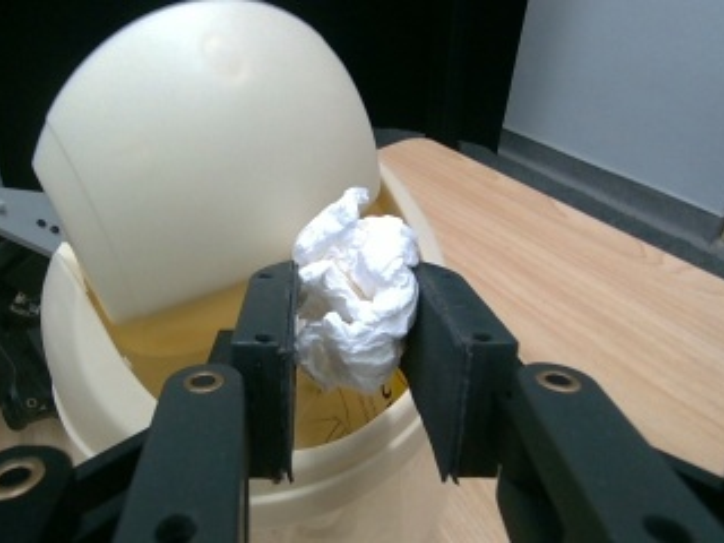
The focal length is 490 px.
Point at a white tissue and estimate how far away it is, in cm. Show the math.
Position in the image: (354, 254)
Edge pixels: (355, 188), (355, 388)
Apparent size = 388 − 188 = 200 px
Real size ≈ 4.3 cm
Distance = focal length × real size ÷ apparent size = 490 × 4.3 ÷ 200 = 10.5 cm
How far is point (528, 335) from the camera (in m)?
0.329
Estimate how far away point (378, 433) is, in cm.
12.6
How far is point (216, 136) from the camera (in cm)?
11.4
